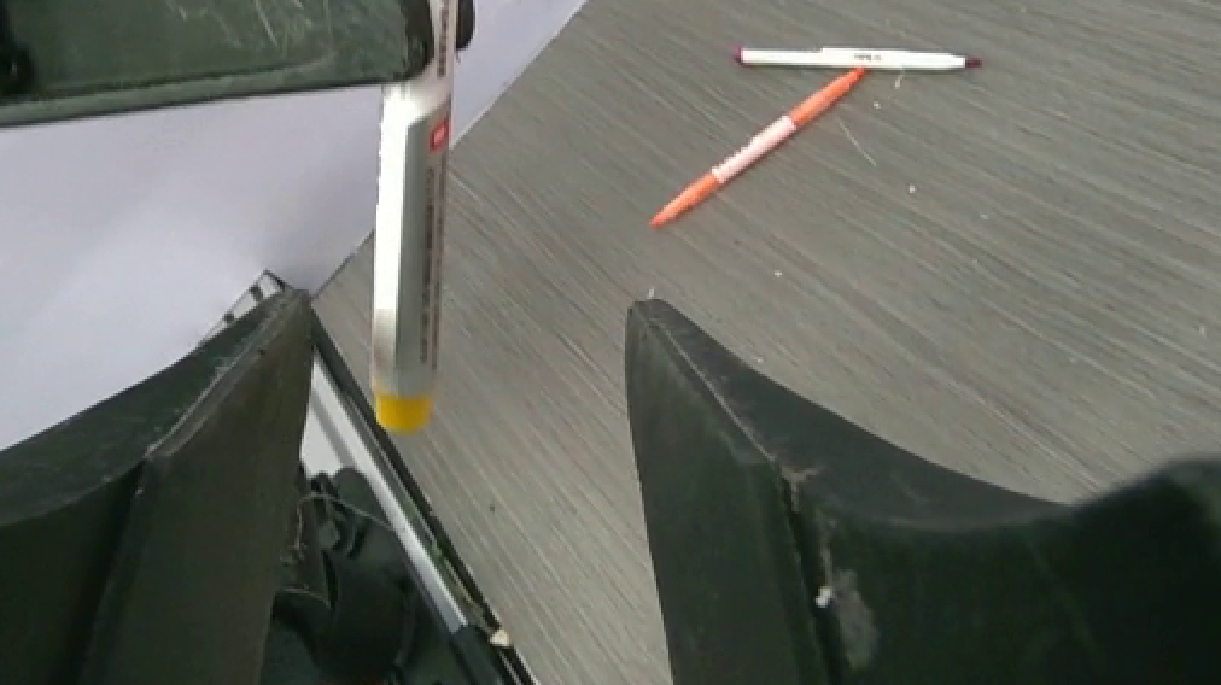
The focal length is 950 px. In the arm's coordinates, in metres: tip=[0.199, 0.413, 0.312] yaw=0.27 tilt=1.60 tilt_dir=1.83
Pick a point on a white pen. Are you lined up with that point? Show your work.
White pen: at (404, 312)
Going straight down, the gripper lands at: (465, 317)
Error right in the picture ≈ -0.005 m
Error up in the picture ≈ -0.001 m
Picture right, in the arm's axes = (cos(yaw), sin(yaw)) = (cos(0.27), sin(0.27)) = (0.964, 0.267)
Picture up, in the arm's axes = (-sin(yaw), cos(yaw)) = (-0.267, 0.964)
Move = error right × picture right + error up × picture up = -0.005 × (0.964, 0.267) + (-0.001) × (-0.267, 0.964) = (-0.005, -0.002) m
New position = tip + move = (0.199, 0.413) + (-0.005, -0.002) = (0.194, 0.411) m
Distance to move = √((-0.005)² + (-0.002)²) = 0.005 m
Lined up (within 0.02 m)? 0.005 < 0.02, so yes
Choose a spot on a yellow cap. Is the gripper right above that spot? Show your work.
Yellow cap: at (404, 416)
Going straight down, the gripper lands at: (465, 317)
Error right in the picture ≈ -0.016 m
Error up in the picture ≈ -0.009 m
Picture right, in the arm's axes = (cos(yaw), sin(yaw)) = (cos(0.27), sin(0.27)) = (0.964, 0.267)
Picture up, in the arm's axes = (-sin(yaw), cos(yaw)) = (-0.267, 0.964)
Move = error right × picture right + error up × picture up = -0.016 × (0.964, 0.267) + (-0.009) × (-0.267, 0.964) = (-0.013, -0.013) m
New position = tip + move = (0.199, 0.413) + (-0.013, -0.013) = (0.186, 0.400) m
Distance to move = √((-0.013)² + (-0.013)²) = 0.018 m
Lined up (within 0.02 m)? 0.018 < 0.02, so yes
